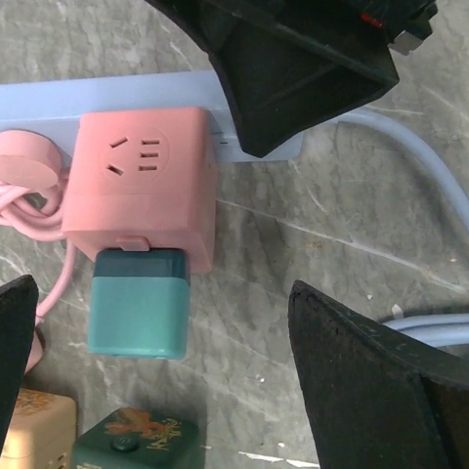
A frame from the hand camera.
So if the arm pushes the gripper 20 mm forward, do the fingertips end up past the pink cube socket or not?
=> no
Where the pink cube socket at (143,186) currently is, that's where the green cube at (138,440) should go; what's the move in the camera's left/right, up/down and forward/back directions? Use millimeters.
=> right by 7; up by 128; back by 48
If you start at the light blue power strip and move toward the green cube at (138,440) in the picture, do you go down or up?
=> down
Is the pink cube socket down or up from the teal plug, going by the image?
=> up
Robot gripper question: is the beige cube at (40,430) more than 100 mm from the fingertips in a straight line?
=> yes
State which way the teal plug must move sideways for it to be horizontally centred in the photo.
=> right
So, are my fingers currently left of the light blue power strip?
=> no
